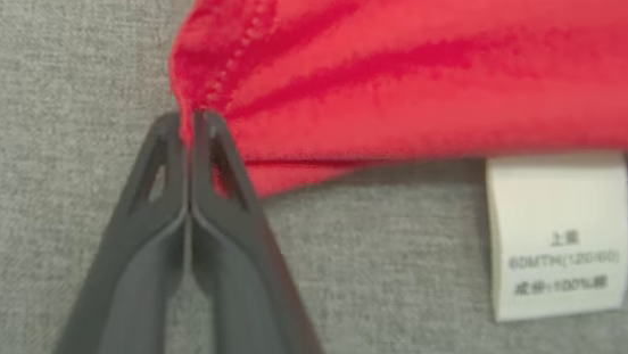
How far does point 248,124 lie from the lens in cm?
11.3

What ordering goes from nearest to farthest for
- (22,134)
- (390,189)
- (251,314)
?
(251,314), (22,134), (390,189)

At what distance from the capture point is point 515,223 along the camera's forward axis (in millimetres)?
120

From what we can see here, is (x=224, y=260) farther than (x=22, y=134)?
No

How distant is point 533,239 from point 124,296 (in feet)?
0.271

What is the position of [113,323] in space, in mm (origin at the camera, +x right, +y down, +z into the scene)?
(-23, 17, 64)

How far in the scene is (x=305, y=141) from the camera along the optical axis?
0.114 meters

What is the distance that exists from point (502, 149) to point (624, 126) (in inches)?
1.08

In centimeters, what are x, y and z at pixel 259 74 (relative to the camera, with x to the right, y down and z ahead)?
(-1.1, -2.1, 11.5)

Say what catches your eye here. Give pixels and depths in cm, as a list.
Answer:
- white care label (560,232): 12.2 cm

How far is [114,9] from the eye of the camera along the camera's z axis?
0.371 ft

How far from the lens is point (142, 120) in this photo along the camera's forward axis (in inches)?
4.26

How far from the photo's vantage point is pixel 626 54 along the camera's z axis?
0.458ft

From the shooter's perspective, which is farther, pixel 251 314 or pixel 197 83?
pixel 197 83

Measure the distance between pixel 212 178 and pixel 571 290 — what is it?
0.240ft

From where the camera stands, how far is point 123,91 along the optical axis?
0.109 meters

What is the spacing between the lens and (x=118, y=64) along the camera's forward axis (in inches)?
4.33

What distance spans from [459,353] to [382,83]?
0.053 metres
